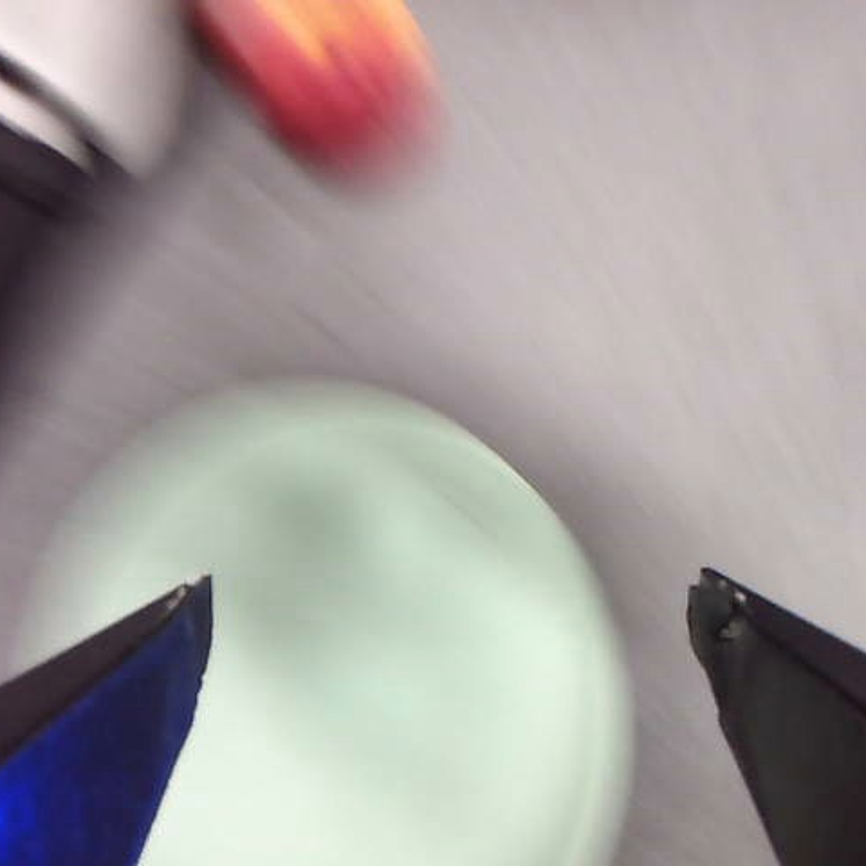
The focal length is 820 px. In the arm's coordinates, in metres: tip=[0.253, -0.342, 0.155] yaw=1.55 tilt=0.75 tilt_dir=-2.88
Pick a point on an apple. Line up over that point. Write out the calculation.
Apple: pixel (323, 73)
Spot straight below the gripper: (573, 672)
Offset right in the picture ≈ -0.073 m
Offset up in the picture ≈ 0.213 m
Picture right, in the arm's axes = (cos(yaw), sin(yaw)) = (cos(1.55), sin(1.55)) = (0.021, 1.000)
Picture up, in the arm's axes = (-sin(yaw), cos(yaw)) = (-1.000, 0.021)
Move = offset right * picture right + offset up * picture up = -0.073 * (0.021, 1.000) + 0.213 * (-1.000, 0.021) = (-0.215, -0.069) m
Goal = tip + move = (0.253, -0.342) + (-0.215, -0.069) = (0.038, -0.411) m
Distance to move = sqrt((-0.215)^2 + (-0.069)^2) = 0.226 m
Lined up before the move (within 0.02 m)? 0.226 >= 0.02, so no
